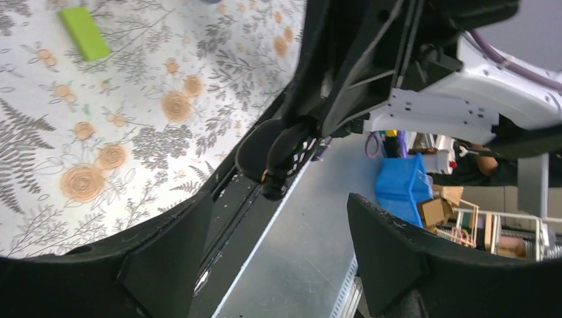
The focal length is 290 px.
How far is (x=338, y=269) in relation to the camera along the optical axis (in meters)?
0.720

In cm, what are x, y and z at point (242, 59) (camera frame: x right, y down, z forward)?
(-6.8, -17.3, 47.9)

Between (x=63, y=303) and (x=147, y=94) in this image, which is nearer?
(x=63, y=303)

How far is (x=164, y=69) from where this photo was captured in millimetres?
376

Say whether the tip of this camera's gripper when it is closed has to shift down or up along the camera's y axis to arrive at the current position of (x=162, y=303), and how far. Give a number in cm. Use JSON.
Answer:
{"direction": "down", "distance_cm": 2.5}

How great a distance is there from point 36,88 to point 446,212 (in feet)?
11.783

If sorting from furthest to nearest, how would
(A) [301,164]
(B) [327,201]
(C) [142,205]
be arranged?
(B) [327,201] > (C) [142,205] > (A) [301,164]

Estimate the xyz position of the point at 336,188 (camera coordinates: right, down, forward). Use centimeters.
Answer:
(13.4, 6.6, 70.9)

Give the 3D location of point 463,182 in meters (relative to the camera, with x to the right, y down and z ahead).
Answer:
(1.004, 0.114, 1.566)

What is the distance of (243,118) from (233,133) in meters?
0.034

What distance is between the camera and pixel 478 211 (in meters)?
3.989

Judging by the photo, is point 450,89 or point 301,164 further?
point 450,89

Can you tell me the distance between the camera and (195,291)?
1.337 feet

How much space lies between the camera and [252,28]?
49.6 cm

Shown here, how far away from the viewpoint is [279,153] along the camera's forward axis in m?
0.163

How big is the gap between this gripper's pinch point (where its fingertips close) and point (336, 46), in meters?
0.130

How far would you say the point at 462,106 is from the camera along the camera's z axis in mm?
439

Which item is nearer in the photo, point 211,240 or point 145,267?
point 145,267

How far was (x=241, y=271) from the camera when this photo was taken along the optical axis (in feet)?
1.557

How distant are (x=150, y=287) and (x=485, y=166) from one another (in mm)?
1753

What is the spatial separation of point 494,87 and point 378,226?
326mm

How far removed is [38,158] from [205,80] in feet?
0.744

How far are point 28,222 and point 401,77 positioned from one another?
0.364 metres

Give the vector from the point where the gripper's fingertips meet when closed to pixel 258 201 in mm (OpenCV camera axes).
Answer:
(-41, 50, 354)

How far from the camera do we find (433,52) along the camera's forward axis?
27.6 cm

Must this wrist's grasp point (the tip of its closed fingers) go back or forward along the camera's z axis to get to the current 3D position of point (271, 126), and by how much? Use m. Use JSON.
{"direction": "forward", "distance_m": 0.038}

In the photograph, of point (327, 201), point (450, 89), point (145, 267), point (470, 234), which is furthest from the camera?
point (470, 234)
